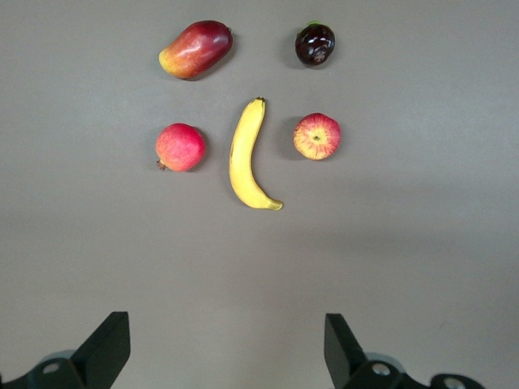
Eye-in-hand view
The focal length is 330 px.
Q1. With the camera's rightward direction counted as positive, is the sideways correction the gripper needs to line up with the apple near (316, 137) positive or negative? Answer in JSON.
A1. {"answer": "positive"}

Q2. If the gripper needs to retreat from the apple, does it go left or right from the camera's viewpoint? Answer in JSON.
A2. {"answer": "left"}

